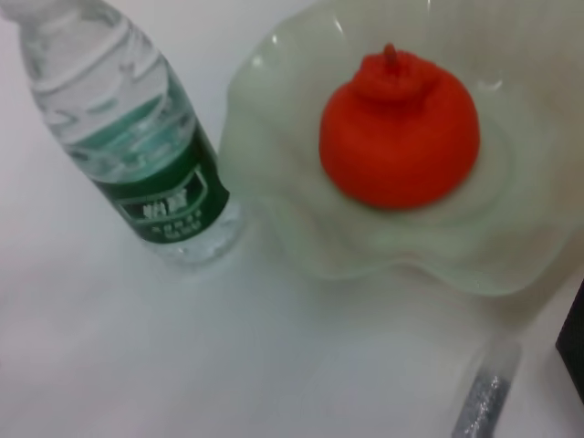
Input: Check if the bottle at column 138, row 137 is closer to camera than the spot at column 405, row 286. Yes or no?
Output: Yes
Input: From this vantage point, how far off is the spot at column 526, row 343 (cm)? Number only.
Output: 25.0
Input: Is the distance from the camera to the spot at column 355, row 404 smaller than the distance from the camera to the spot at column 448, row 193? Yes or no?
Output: Yes
